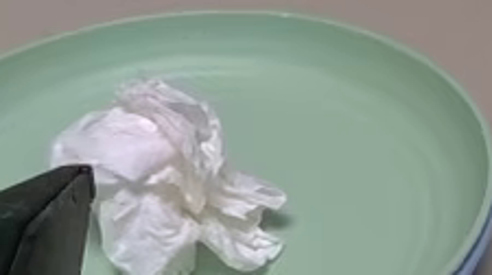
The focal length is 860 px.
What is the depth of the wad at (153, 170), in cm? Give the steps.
Actual size ≈ 4.9 cm
Edge pixels: (108, 108), (215, 254)
Apparent size = √((215 − 108)² + (254 − 108)²) = 181 px
Distance from the camera = focal length × actual size / apparent size = 860 × 4.9 / 181 = 23.3 cm
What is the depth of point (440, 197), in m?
0.24
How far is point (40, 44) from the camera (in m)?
0.32
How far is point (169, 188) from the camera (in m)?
0.22
